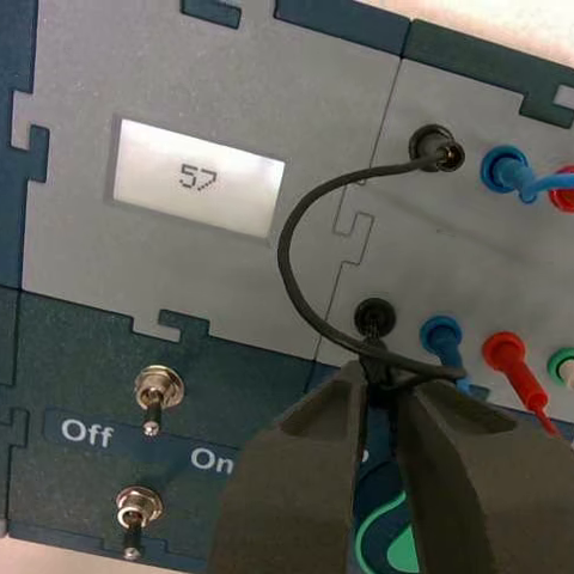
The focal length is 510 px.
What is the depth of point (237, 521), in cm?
6.9
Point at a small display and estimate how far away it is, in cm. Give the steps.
Pixel: (190, 178)
Opposite edges: (117, 158), (276, 200)
Apparent span = sqrt((276 - 117)**2 + (200 - 158)**2) = 164 px
Physical span ~ 4.9 cm
Depth = focal length * physical span / apparent span = 510 * 4.9 / 164 = 15.2 cm
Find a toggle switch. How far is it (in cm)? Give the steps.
Pixel: (158, 382)
Opposite edges: (136, 401), (181, 401)
Apparent span = 181 - 136 = 45 px
Physical span ~ 1.5 cm
Depth = focal length * physical span / apparent span = 510 * 1.5 / 45 = 17.0 cm
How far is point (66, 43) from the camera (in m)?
0.140
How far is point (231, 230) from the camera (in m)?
0.160
